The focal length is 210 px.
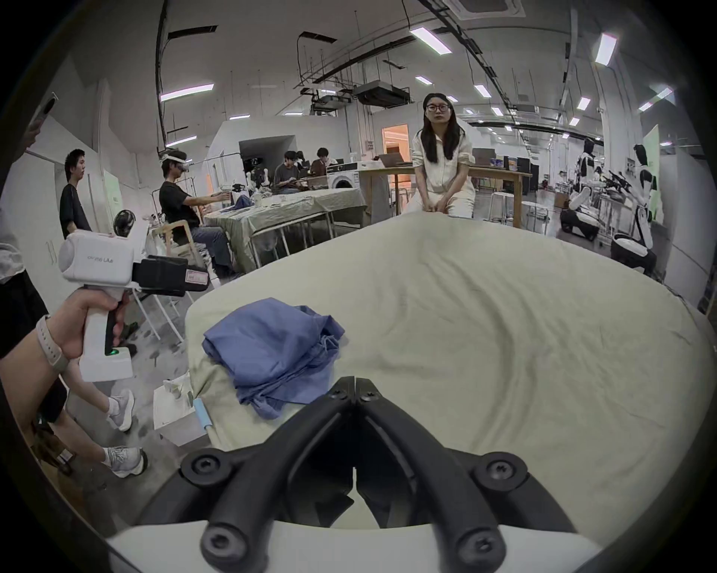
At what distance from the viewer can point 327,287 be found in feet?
1.57

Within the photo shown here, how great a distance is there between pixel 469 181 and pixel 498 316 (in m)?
1.23

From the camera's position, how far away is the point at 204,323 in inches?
15.41

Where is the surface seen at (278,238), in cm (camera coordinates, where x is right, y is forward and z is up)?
(-61.5, 152.4, 36.5)

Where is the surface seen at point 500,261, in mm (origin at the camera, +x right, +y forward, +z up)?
(398, 507, 71)

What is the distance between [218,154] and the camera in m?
4.46

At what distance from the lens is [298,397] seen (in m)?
0.23

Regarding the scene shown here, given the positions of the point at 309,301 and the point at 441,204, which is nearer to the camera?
the point at 309,301

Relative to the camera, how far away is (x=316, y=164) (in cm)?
274.1

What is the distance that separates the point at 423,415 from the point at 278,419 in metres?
0.17

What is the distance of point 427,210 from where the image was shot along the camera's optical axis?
3.939 ft

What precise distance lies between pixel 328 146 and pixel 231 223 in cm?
652.1

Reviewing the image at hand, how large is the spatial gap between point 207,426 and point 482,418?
344 millimetres

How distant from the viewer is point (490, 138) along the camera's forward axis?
5063 millimetres

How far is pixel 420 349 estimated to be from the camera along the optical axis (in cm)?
29.2

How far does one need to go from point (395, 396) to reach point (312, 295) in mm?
288

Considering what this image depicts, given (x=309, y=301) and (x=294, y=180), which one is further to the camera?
(x=294, y=180)

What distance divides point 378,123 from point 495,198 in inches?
233.08

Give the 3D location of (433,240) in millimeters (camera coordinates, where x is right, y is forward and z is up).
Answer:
(252, 683, 156)

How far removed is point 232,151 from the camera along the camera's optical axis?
4464 millimetres

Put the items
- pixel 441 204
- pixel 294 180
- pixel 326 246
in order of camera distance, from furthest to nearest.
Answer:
pixel 294 180 > pixel 441 204 > pixel 326 246

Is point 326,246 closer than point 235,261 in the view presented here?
Yes

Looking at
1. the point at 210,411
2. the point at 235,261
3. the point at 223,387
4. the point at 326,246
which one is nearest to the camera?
the point at 210,411
